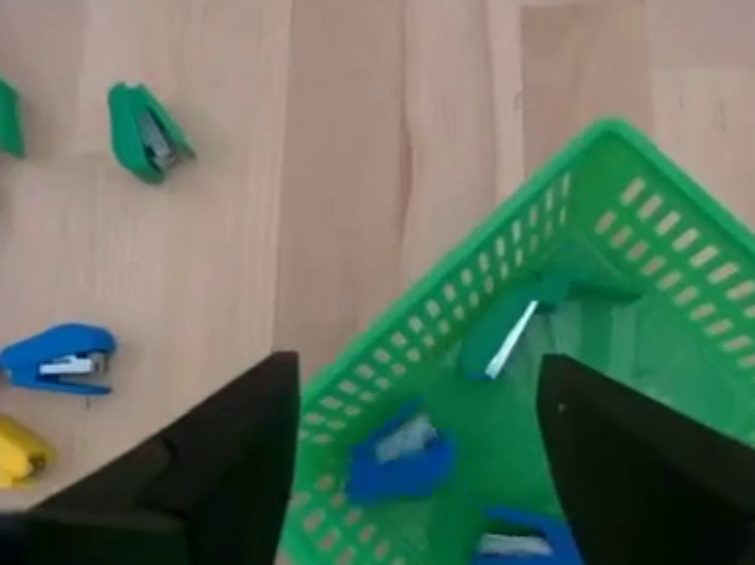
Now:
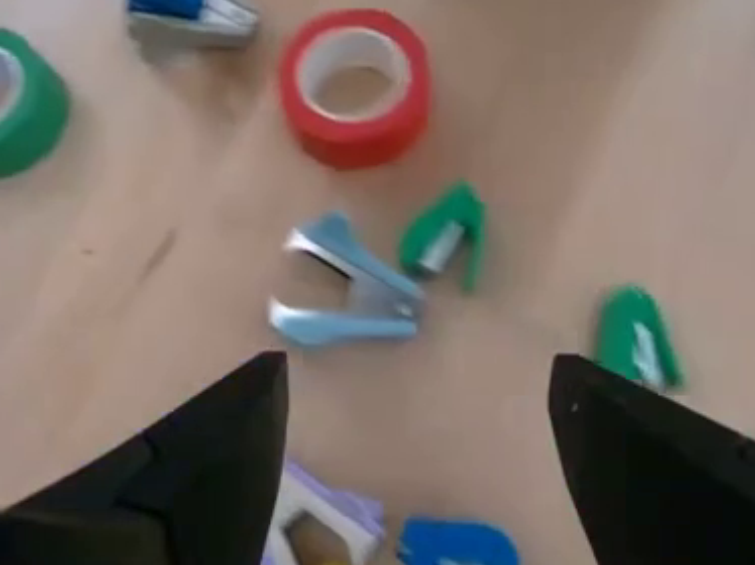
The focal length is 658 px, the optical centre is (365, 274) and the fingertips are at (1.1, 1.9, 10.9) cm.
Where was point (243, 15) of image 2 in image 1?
out of view
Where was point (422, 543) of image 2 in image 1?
[19, 361]
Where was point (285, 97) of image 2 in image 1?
out of view
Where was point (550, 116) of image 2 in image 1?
out of view
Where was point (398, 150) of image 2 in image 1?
out of view
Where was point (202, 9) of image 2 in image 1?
out of view
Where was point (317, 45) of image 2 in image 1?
out of view
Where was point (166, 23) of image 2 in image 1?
out of view
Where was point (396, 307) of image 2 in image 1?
out of view
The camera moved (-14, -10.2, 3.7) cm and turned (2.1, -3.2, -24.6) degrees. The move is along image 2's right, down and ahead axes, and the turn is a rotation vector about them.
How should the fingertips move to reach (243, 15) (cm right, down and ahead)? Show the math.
In image 1: out of view, so can't triangulate
Estimated depth ~ 28.8 cm
Right of the camera = (x - centre x) * depth / focal length = (243 - 365) * 28.8 / 658 = -5.3 cm
Down from the camera = (y - centre y) * depth / focal length = (15 - 274) * 28.8 / 658 = -11.3 cm
From the fingertips = (right, down, depth) - fingertips = (-5.3, -11.3, 28.8) - (1.1, 1.9, 10.9) = (-6.4, -13.2, 17.9) cm
Would the fingertips close on that exact spot? no
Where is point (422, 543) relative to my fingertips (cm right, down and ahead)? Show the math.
In image 1: (19, 361)
Lens distortion: small
Without the rotation = (19, 361) rotated by (-2.1, 3.2, 24.6) degrees = (54, 241)
Shift in x = 54 - 422 = -368 px
Pixels from centre = 54 - 365 = -311 px
Depth = (focal length * move right - pixels from centre * move ahead) / shift = (658 * (-14) - (-311) * 3.7) / (-368) = (-9212 - (-1150.7)) / (-368) = -8061.3 / (-368) = 21.9 cm
Right of the camera = (x - centre x) * depth / focal length = (422 - 365) * 21.9 / 658 = 1.9 cm
Down from the camera = (y - centre y) * depth / focal length = (543 - 274) * 21.9 / 658 = 9.0 cm
From the fingertips = (right, down, depth) - fingertips = (1.9, 9.0, 21.9) - (1.1, 1.9, 10.9) = (0.8, 7.1, 11.0) cm
Would the fingertips close on that exact spot? no
